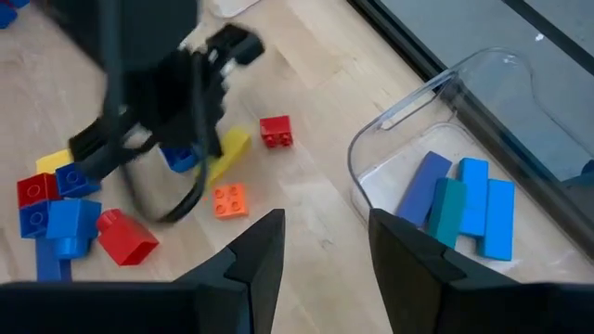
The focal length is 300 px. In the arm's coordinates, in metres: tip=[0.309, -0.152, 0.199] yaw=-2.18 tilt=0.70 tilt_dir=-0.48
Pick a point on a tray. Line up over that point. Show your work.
Tray: pixel (520, 103)
Spot straight below the gripper: (332, 252)
Error right in the picture ≈ 0.206 m
Error up in the picture ≈ 0.151 m
Picture right, in the arm's axes = (cos(yaw), sin(yaw)) = (cos(-2.18), sin(-2.18)) = (-0.572, -0.820)
Picture up, in the arm's axes = (-sin(yaw), cos(yaw)) = (0.820, -0.572)
Move = error right * picture right + error up * picture up = 0.206 * (-0.572, -0.820) + 0.151 * (0.820, -0.572) = (0.006, -0.255) m
Target = tip + move = (0.309, -0.152) + (0.006, -0.255) = (0.315, -0.407) m
Length of the move = sqrt(0.006^2 + (-0.255)^2) = 0.255 m
Lined up already (within 0.02 m)? 0.255 >= 0.02, so no
